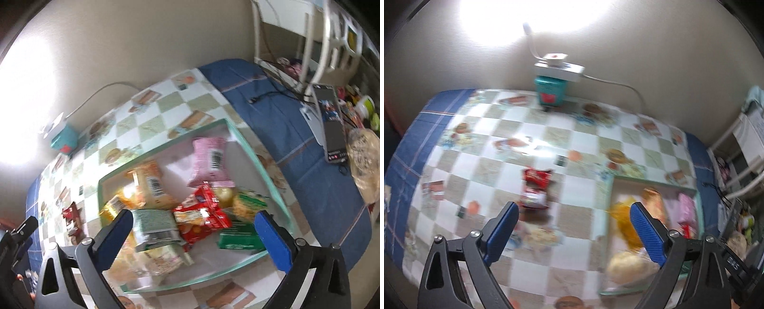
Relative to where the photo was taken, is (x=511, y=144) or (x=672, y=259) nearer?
(x=672, y=259)

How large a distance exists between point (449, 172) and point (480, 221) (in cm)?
14.9

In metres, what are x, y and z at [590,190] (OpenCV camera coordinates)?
(0.034, 0.054, 0.287)

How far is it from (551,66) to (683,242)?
0.39 m

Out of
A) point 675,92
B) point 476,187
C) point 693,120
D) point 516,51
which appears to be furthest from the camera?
point 693,120

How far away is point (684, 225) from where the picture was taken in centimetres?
23.2

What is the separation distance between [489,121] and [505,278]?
36.9cm

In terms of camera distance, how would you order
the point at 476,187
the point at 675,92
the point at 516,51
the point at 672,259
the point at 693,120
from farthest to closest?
1. the point at 693,120
2. the point at 675,92
3. the point at 516,51
4. the point at 476,187
5. the point at 672,259

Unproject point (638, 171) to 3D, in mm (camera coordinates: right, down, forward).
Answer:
(157, 20, 327)

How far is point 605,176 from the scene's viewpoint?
308 mm

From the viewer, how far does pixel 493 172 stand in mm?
273

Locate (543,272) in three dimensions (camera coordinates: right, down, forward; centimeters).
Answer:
(-5.1, 18.8, 19.6)

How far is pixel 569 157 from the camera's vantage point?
319 millimetres

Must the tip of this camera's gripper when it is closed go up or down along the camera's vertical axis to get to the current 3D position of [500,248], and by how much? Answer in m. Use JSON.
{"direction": "down", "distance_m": 0.019}

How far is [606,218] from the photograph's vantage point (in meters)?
0.24

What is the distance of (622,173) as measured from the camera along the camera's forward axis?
317 millimetres

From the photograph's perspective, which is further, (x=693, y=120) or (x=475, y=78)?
(x=693, y=120)

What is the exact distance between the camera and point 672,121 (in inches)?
17.51

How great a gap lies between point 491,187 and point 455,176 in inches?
4.05

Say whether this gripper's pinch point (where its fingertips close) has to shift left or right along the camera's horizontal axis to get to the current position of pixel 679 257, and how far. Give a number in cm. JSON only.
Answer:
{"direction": "right", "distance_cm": 5.3}

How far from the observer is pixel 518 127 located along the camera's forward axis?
34.0 centimetres

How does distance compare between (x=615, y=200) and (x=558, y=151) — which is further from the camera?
(x=558, y=151)

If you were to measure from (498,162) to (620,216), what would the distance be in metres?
0.27

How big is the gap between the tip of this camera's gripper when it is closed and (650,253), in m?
0.08

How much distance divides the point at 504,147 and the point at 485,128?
9.5cm

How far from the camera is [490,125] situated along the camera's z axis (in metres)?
0.33

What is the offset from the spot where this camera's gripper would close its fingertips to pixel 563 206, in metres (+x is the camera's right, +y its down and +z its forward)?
(-0.017, 0.045, 0.134)
